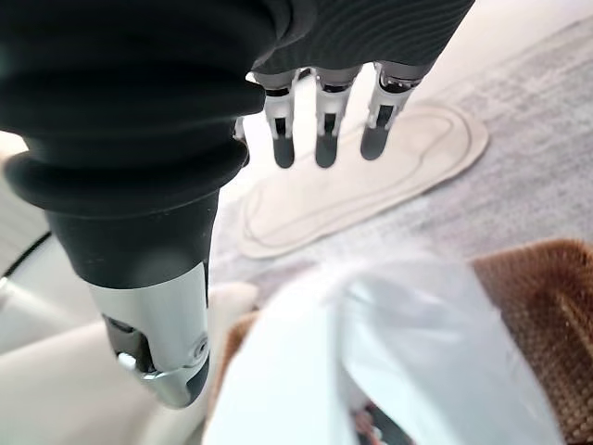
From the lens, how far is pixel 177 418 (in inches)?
11.64

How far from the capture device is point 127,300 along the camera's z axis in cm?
6.1

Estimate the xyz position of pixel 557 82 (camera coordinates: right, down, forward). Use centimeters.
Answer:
(67.1, -37.9, 71.5)

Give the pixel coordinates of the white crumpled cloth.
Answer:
[371, 353]

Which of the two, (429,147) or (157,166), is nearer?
(157,166)

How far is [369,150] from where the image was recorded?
16.6 centimetres

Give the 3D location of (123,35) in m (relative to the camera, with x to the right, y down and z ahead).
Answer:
(-0.022, -0.028, 0.040)

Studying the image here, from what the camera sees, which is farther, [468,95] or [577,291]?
[468,95]

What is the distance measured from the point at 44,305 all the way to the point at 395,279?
4.933ft

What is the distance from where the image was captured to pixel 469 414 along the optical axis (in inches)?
6.41

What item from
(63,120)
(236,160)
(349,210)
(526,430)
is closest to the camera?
(63,120)

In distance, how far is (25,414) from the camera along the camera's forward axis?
0.248 meters

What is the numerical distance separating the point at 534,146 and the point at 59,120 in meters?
0.833

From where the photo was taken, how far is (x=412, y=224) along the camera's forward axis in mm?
645

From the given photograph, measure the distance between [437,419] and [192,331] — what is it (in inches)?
5.79

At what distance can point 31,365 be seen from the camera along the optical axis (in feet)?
0.935

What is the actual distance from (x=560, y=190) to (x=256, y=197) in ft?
2.558

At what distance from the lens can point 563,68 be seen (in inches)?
28.99
